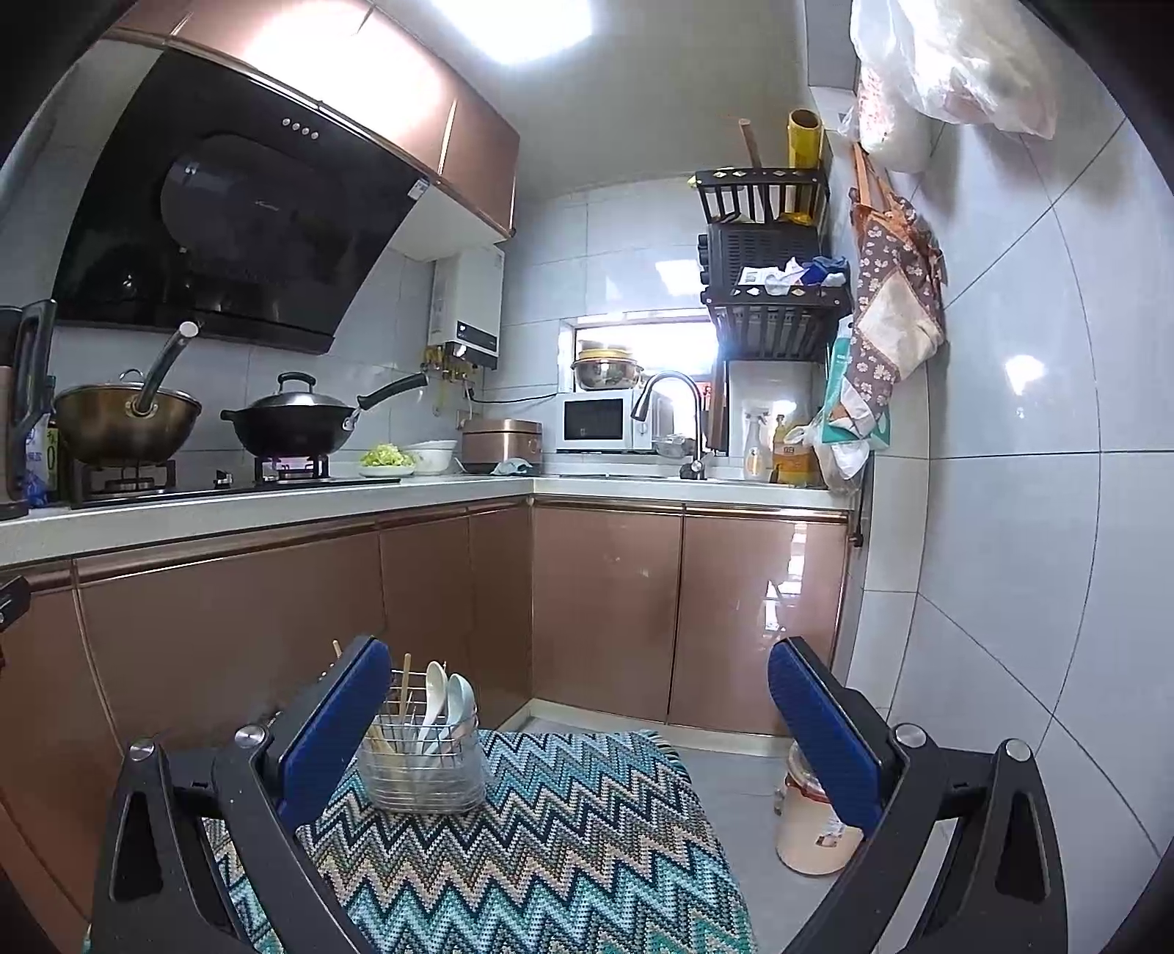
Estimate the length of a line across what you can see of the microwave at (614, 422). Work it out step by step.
Actual size ≈ 25.2 cm
Edge pixels: (614, 390), (614, 452)
Apparent size = 452 - 390 = 62 px
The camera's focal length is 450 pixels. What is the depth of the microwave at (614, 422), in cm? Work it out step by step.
Distance from the camera = focal length * actual size / apparent size = 450 * 25.2 / 62 = 182.9 cm
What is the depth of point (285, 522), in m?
0.577
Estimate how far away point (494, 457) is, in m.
1.664
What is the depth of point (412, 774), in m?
0.397
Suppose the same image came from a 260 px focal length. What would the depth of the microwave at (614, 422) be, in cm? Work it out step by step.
Distance from the camera = focal length * actual size / apparent size = 260 * 25.2 / 62 = 105.7 cm
